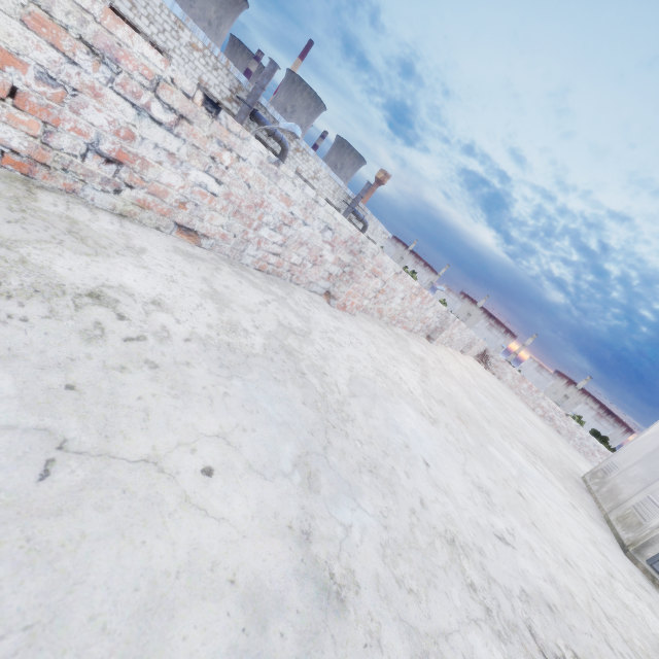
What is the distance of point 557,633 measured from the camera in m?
1.56

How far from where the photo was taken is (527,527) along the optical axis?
240 centimetres

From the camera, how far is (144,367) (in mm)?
1104

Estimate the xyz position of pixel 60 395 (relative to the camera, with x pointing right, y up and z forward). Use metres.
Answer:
(-0.68, -0.17, 0.84)

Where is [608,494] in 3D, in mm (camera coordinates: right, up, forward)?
(4606, -2733, 5449)

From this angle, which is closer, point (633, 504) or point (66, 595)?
point (66, 595)

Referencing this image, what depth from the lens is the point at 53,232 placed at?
1.33 metres

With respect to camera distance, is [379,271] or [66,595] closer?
[66,595]

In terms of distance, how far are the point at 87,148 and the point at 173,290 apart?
78cm

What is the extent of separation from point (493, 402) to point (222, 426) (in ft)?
23.0

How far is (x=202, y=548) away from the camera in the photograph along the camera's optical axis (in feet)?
2.57

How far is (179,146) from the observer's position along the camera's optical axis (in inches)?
70.9

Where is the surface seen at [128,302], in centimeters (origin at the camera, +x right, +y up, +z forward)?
(-80, 11, 131)

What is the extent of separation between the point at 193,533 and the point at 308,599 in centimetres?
35

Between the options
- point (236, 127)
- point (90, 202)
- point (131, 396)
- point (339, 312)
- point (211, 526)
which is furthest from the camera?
point (339, 312)

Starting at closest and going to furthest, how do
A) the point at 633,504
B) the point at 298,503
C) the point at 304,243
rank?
the point at 298,503 → the point at 304,243 → the point at 633,504

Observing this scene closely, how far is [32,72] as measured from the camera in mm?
1304

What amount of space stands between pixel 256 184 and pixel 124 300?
4.33 feet

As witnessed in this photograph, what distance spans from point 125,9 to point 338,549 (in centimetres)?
2213

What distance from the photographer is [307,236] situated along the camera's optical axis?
289 cm

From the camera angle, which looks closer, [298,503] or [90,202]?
[298,503]

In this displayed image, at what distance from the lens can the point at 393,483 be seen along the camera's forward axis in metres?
1.61

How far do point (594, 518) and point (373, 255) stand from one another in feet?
15.3
